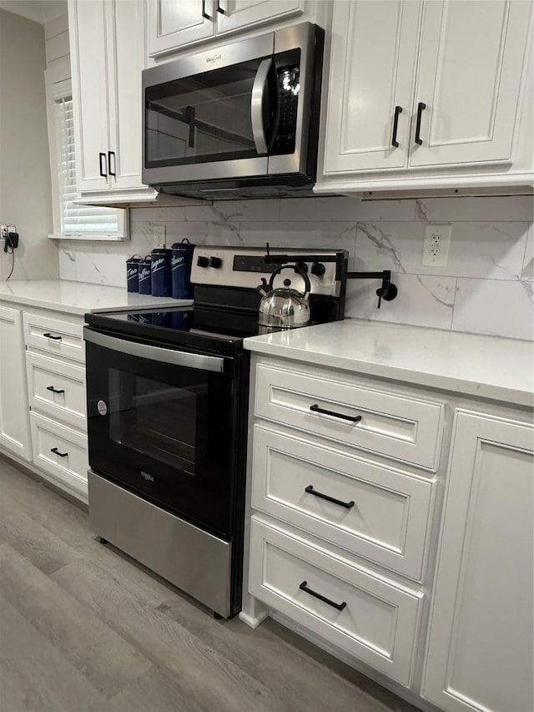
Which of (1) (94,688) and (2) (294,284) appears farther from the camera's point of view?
(2) (294,284)

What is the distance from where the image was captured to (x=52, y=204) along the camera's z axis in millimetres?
3127

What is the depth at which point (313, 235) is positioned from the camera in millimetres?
1929

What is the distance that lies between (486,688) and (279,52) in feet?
5.89

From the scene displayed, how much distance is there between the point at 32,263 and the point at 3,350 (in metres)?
0.89

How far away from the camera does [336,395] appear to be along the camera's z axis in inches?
48.3

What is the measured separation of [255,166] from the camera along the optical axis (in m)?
1.59

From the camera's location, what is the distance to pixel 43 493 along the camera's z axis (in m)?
2.33

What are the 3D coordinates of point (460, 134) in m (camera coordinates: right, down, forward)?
(0.51, -0.58, 1.27)

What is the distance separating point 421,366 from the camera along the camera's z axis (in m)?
1.12

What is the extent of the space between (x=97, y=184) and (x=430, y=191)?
1.55 metres

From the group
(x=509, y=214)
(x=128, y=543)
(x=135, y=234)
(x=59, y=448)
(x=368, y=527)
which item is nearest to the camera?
(x=368, y=527)

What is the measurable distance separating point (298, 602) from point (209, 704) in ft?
1.13

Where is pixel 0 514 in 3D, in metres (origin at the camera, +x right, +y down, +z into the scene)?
(-1.18, 0.70, 2.14)

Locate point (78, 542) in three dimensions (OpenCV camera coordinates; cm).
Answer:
(-77, 76, 196)

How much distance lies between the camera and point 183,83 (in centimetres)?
176

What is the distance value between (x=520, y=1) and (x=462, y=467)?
1.10 meters

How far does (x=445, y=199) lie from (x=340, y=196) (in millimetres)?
393

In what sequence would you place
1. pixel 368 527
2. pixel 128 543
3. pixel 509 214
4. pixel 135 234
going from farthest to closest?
pixel 135 234 → pixel 128 543 → pixel 509 214 → pixel 368 527

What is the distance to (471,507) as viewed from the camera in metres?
1.06

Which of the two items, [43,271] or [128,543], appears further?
[43,271]

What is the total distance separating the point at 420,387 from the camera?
3.60ft

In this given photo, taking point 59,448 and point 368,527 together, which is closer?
point 368,527
